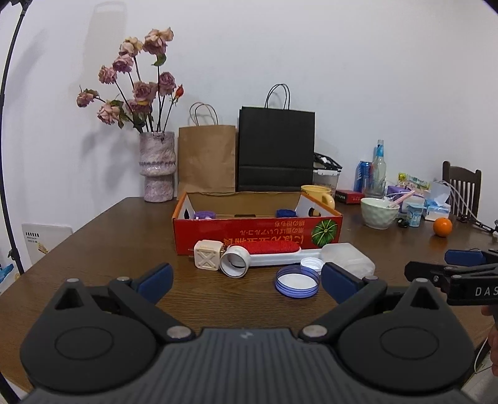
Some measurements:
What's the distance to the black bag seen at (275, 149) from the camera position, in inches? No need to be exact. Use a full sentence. The z-distance from the camera to the black bag seen at (275, 149) is 29 in.
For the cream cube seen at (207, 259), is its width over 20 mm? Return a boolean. True
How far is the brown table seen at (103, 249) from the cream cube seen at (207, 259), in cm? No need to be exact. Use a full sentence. The straight-line distance between the brown table seen at (103, 249) and the cream cube seen at (207, 259) is 23 cm.
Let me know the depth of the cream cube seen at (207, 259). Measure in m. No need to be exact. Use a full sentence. The distance between the lens and the cream cube seen at (207, 259) is 0.36 m.
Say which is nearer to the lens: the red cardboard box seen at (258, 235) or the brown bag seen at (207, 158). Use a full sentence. For the red cardboard box seen at (258, 235) versus the brown bag seen at (207, 158), closer to the camera is the red cardboard box.
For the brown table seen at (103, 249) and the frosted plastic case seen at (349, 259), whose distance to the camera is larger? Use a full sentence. Comparing the frosted plastic case seen at (349, 259) and the brown table seen at (103, 249), the more distant object is the brown table.
